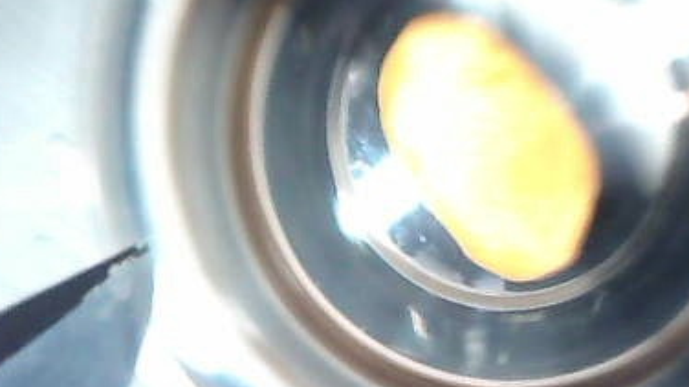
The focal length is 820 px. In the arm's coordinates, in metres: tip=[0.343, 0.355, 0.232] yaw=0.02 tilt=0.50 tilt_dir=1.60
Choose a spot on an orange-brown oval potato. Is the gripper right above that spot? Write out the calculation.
Orange-brown oval potato: pixel (497, 149)
Where the gripper would land: (452, 243)
Offset right in the picture ≈ 0.015 m
Offset up in the picture ≈ 0.031 m
Picture right, in the arm's axes = (cos(yaw), sin(yaw)) = (cos(0.02), sin(0.02)) = (1.000, 0.020)
Picture up, in the arm's axes = (-sin(yaw), cos(yaw)) = (-0.020, 1.000)
Move = offset right × picture right + offset up × picture up = 0.015 × (1.000, 0.020) + 0.031 × (-0.020, 1.000) = (0.014, 0.031) m
Goal = tip + move = (0.343, 0.355) + (0.014, 0.031) = (0.357, 0.386) m
Length of the move = √(0.014² + 0.031²) = 0.034 m
Lined up (within 0.02 m)? 0.034 ≥ 0.02, so no
